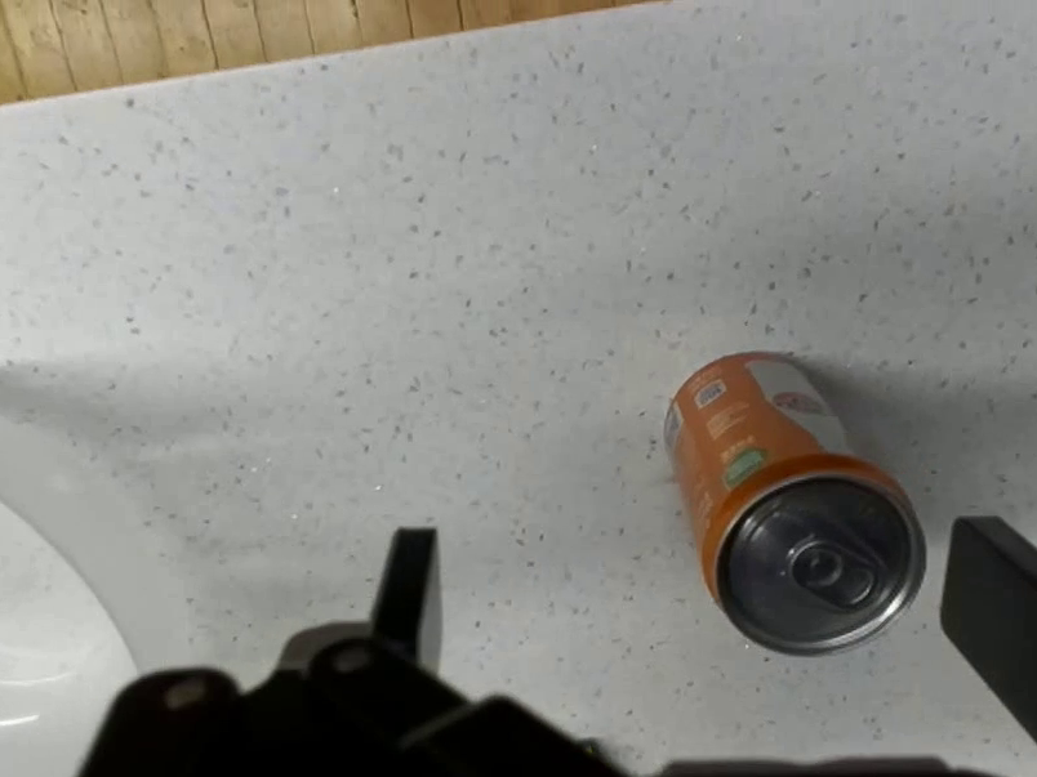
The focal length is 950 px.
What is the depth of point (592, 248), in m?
0.319
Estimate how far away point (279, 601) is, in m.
0.373
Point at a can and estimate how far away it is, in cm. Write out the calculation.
Pixel: (797, 510)
Opposite edges: (703, 574), (849, 449)
Span in pixels = √((849 − 703)² + (574 − 449)²) = 192 px
Actual span ≈ 4.8 cm
Distance = focal length × actual span ÷ span in pixels = 950 × 4.8 ÷ 192 = 23.8 cm
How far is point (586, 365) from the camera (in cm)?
33.5
